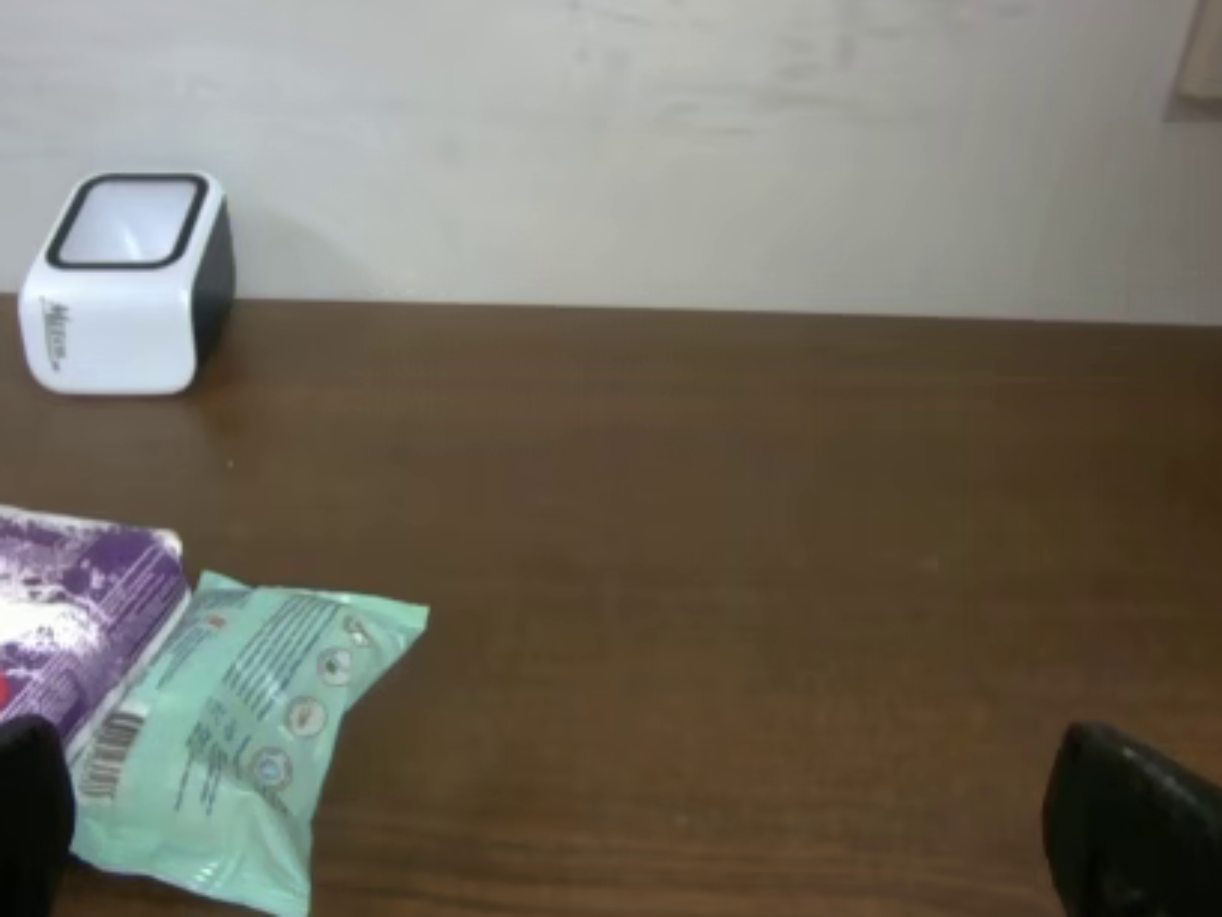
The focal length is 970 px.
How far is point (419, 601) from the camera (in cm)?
37.9
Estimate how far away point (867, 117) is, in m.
0.557
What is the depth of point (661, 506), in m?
0.437
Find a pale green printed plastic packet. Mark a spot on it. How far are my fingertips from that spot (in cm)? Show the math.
Where the fingertips would meet: at (545, 773), depth ~ 9.5 cm
Pale green printed plastic packet: at (201, 769), depth ~ 25.6 cm
Forward = object depth - fingertip depth = 25.6 - 9.5 = 16.1 cm
Right of the fingertips ~ -9.1 cm
Down from the fingertips ~ 5.8 cm
Total distance = sqrt(forward**2 + right**2 + down**2) = sqrt(16.1**2 + (-9.1)**2 + 5.8**2) = 19.4 cm
